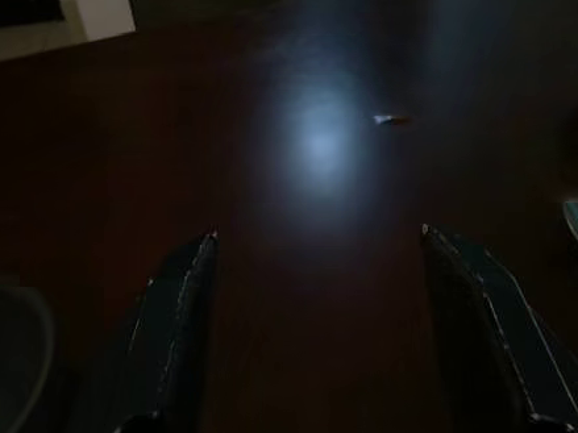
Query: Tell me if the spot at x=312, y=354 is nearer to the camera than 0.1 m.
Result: No.
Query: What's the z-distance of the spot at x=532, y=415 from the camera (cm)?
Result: Depth: 6.8 cm.
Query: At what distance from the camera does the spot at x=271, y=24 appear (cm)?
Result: I'd say 54.6 cm.
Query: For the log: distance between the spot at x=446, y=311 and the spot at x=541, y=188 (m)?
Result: About 0.301 m.
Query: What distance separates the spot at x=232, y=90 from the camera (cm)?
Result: The camera is 45.7 cm from the spot at x=232, y=90.
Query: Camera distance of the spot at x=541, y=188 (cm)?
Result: Depth: 36.0 cm.
